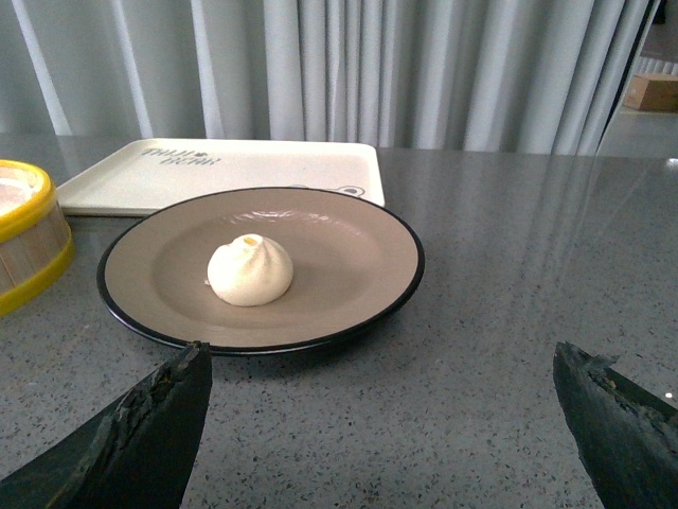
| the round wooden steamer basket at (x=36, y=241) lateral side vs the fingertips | Left |
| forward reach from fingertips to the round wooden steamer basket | 8.5 inches |
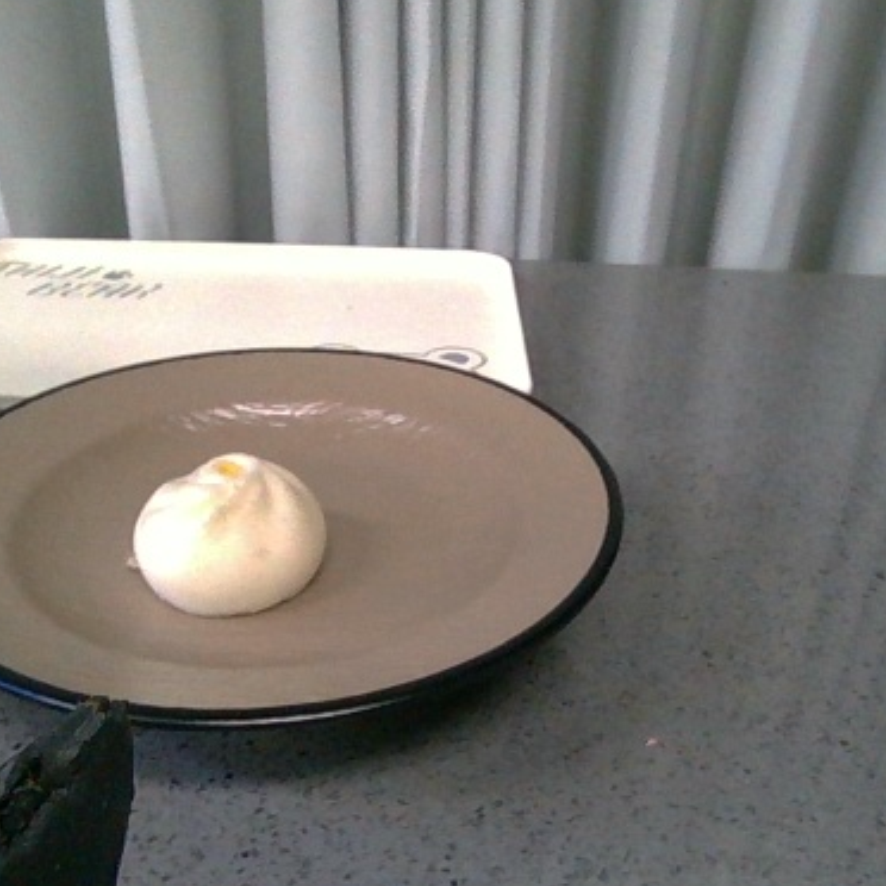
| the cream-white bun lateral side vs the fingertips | Left |
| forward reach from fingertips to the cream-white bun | 6.2 inches |
